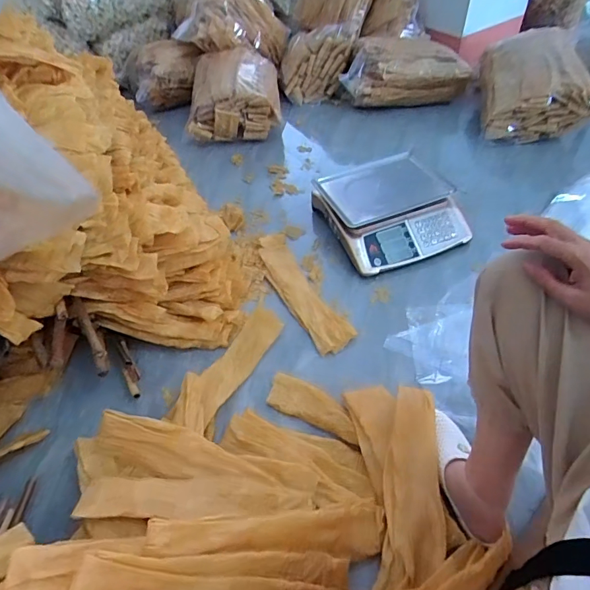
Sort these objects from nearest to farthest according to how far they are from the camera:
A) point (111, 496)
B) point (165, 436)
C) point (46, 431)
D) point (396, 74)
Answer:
point (111, 496), point (165, 436), point (46, 431), point (396, 74)

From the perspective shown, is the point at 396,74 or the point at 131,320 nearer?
the point at 131,320

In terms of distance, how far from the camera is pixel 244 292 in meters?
1.054

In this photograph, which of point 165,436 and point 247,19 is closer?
point 165,436

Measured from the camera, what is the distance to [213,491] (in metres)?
0.678

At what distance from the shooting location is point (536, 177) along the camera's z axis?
1.359 m

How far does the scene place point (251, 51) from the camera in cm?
164.8

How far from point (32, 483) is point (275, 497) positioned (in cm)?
43.7

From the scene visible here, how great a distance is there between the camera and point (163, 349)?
96.2 centimetres

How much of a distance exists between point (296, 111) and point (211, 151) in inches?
14.54

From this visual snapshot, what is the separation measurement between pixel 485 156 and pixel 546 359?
102.1 cm

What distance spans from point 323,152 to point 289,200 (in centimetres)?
49.0

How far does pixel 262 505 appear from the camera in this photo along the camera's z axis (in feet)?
2.219

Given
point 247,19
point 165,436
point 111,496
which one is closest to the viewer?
point 111,496

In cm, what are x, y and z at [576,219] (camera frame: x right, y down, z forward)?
(71.4, -19.2, 108.5)

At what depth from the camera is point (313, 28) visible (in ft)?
5.577

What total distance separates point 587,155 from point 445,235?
77.5cm

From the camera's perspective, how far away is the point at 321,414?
0.818m

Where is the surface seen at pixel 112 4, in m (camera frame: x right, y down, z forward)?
(-0.753, -1.199, 1.764)

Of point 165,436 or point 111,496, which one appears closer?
point 111,496

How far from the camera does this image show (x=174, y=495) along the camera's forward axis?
26.13 inches

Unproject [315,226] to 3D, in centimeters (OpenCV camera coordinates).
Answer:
(6.0, -19.8, 123.9)

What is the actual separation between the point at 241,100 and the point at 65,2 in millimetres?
917
